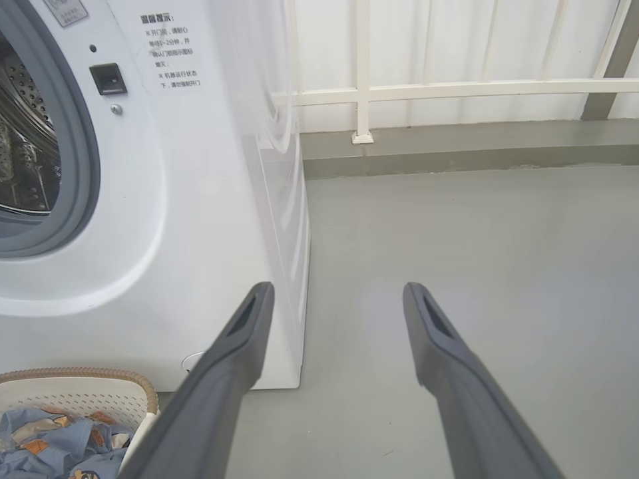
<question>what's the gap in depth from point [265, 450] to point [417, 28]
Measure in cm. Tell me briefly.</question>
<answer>Roughly 48.9 cm.</answer>
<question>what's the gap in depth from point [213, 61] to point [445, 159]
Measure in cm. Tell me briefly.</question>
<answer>Roughly 80.0 cm.</answer>
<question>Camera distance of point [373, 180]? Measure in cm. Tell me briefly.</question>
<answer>Maybe 102.5 cm.</answer>
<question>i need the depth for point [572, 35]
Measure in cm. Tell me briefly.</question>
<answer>About 93.8 cm.</answer>
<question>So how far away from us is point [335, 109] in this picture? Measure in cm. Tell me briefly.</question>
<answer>Roughly 108.1 cm.</answer>
